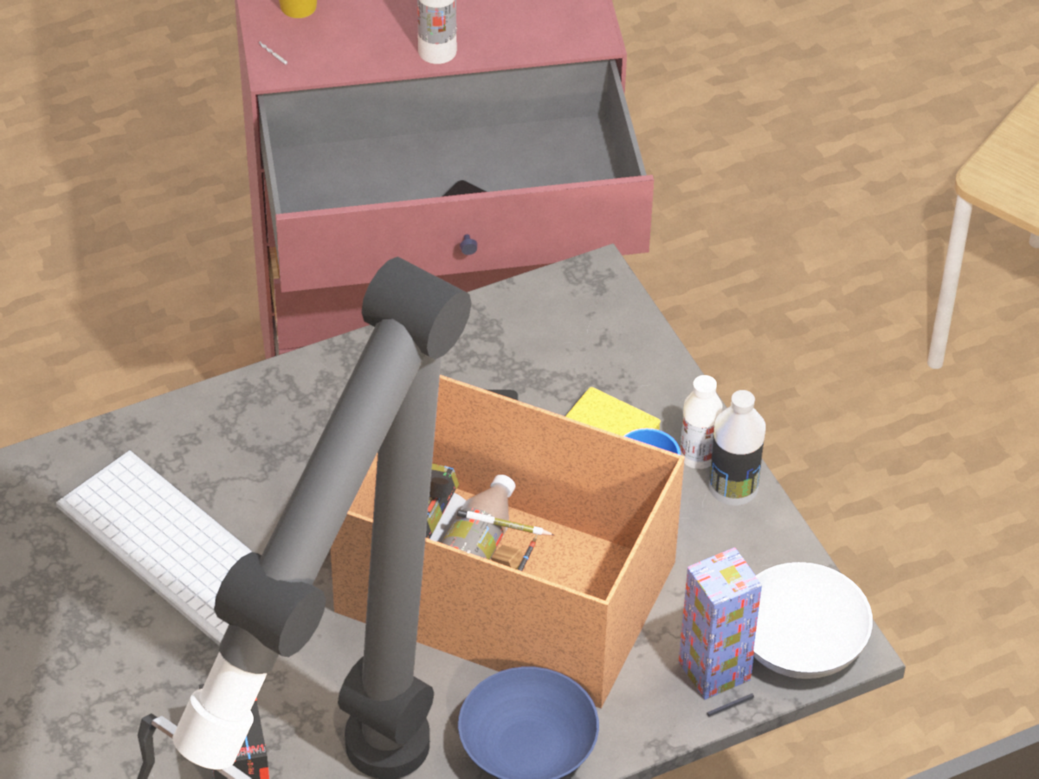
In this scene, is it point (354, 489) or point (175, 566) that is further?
point (175, 566)

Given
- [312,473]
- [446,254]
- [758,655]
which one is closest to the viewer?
[312,473]

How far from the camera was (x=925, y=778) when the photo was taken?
317.5 cm

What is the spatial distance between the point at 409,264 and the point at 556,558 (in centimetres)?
82.3

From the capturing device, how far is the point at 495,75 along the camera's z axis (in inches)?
178.21

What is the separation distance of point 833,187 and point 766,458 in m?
0.702

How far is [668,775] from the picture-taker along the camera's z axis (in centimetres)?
459.6

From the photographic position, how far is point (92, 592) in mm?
3781

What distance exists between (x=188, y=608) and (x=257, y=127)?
1001 millimetres

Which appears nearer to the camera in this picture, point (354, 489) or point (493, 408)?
point (354, 489)

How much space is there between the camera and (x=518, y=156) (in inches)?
179.58

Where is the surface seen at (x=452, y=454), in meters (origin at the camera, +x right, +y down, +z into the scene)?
(-0.090, 0.088, 3.853)

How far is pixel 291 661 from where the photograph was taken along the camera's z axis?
3.711 meters

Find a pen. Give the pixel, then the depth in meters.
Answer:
[503, 523], 3.730 meters

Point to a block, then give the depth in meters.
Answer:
(507, 556), 3.742 meters

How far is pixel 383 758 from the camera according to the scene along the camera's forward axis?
3572mm

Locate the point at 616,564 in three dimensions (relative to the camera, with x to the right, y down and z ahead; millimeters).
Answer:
(129, 234, 3820)

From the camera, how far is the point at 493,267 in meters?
4.394

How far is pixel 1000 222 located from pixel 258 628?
107.68 inches
